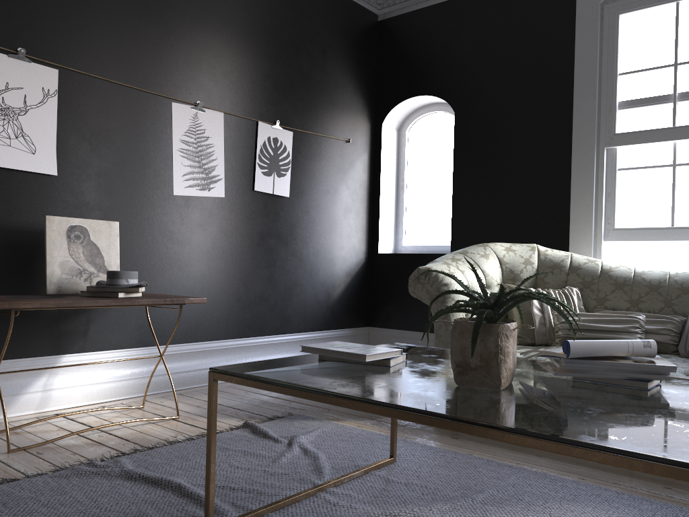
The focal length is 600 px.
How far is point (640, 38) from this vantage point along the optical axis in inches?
176

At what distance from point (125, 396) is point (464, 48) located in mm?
4142

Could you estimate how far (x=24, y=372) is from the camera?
3496mm

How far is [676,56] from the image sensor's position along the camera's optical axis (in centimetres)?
430

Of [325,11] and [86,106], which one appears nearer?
[86,106]

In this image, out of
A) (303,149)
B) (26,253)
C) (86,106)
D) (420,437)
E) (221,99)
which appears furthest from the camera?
(303,149)

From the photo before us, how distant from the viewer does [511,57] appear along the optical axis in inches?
204

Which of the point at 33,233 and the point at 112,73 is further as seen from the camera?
the point at 112,73

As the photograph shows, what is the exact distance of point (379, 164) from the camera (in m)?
6.07

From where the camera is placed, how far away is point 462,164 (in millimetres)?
5478

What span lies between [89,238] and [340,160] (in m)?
2.78

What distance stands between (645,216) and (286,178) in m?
2.86

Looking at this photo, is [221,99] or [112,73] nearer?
[112,73]

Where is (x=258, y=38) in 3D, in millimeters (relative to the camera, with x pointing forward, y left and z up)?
(4865, 705, 1889)

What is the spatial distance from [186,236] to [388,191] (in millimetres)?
2490

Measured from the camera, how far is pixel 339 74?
5.67 meters

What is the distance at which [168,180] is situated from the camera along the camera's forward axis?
167 inches

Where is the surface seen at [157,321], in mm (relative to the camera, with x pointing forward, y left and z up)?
(4202, 1315, -359)

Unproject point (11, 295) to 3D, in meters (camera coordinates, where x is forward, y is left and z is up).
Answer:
(3.44, 1.93, -0.14)

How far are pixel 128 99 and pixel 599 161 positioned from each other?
3.48 metres

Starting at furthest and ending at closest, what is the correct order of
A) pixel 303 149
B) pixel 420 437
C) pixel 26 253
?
pixel 303 149 > pixel 26 253 > pixel 420 437

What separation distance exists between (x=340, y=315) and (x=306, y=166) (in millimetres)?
1459

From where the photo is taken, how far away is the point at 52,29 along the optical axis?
3.60 meters
